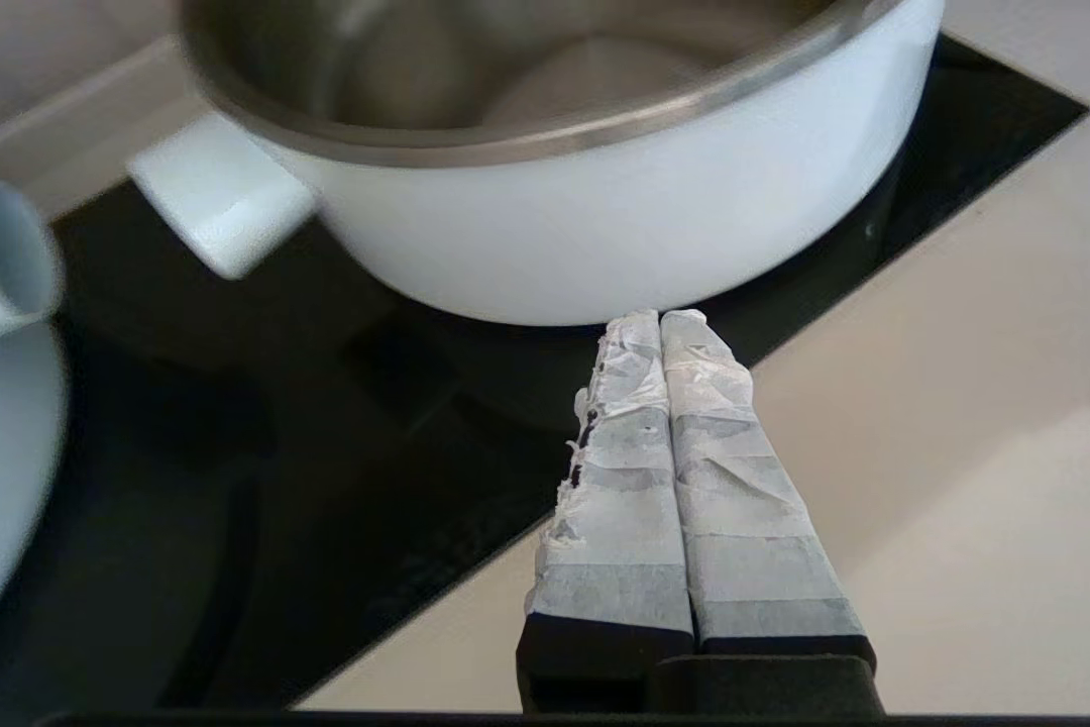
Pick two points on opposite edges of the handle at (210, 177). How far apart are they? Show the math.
Actual size ≈ 5.8 cm
Edge pixels: (172, 136), (275, 246)
Size in the image = sqrt((275 - 172)^2 + (246 - 136)^2) = 151 px
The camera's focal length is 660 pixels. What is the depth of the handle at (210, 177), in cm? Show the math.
Depth = focal length * actual size / size in the image = 660 * 5.8 / 151 = 25.4 cm
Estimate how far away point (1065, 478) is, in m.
0.234
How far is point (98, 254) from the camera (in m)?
0.374
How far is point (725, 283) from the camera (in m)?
0.272
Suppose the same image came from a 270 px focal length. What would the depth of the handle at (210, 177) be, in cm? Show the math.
Depth = focal length * actual size / size in the image = 270 * 5.8 / 151 = 10.4 cm
